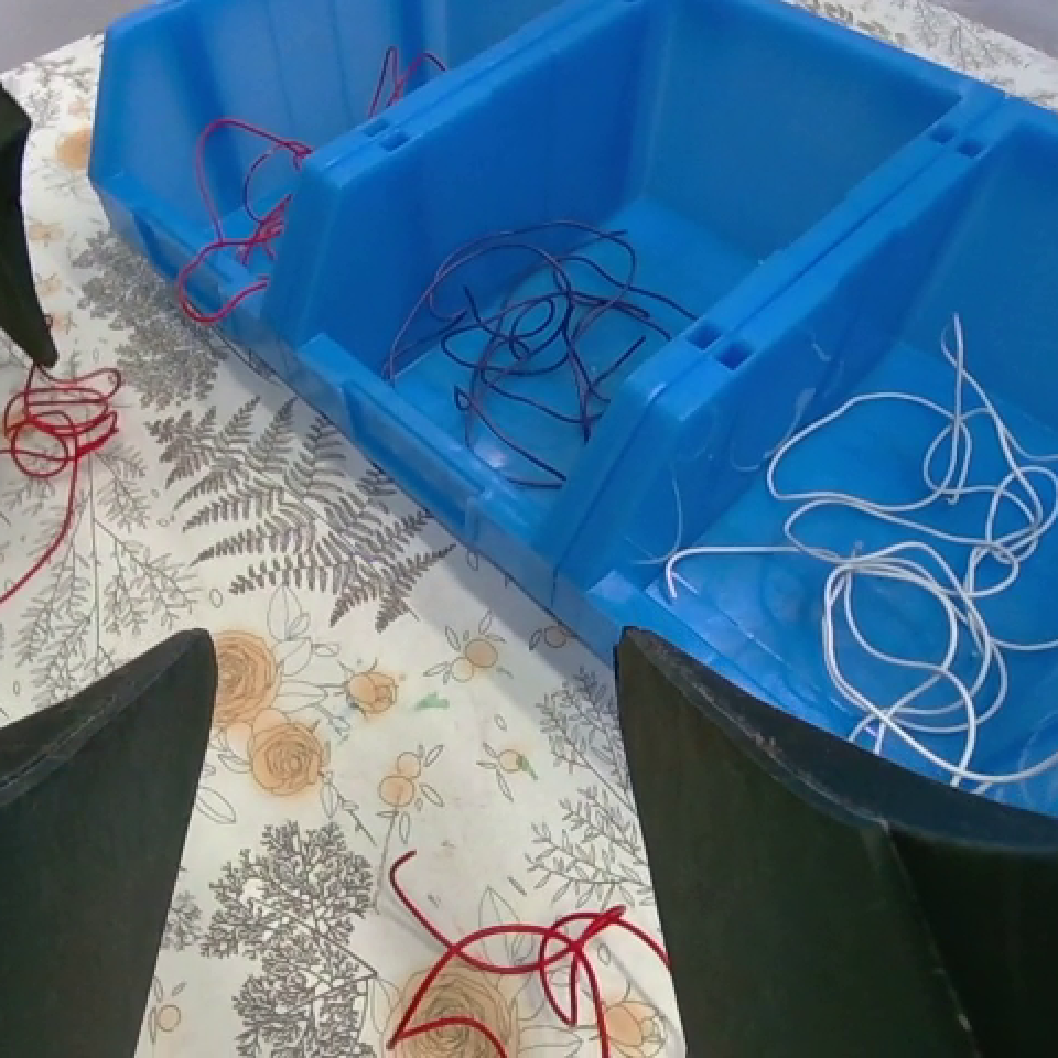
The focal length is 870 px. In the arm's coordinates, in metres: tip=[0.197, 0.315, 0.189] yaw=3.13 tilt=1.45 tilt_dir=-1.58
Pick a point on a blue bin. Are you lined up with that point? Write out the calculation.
Blue bin: pixel (1006, 236)
Where the gripper would land, going straight down: (452, 871)
Error right in the picture ≈ 0.220 m
Error up in the picture ≈ 0.210 m
Picture right, in the arm's axes = (cos(yaw), sin(yaw)) = (cos(3.13), sin(3.13)) = (-1.000, 0.012)
Picture up, in the arm's axes = (-sin(yaw), cos(yaw)) = (-0.012, -1.000)
Move = error right * picture right + error up * picture up = 0.220 * (-1.000, 0.012) + 0.210 * (-0.012, -1.000) = (-0.223, -0.207) m
New position = tip + move = (0.197, 0.315) + (-0.223, -0.207) = (-0.026, 0.108) m
Distance to move = sqrt((-0.223)^2 + (-0.207)^2) = 0.304 m
Lined up (within 0.02 m)? 0.304 >= 0.02, so no
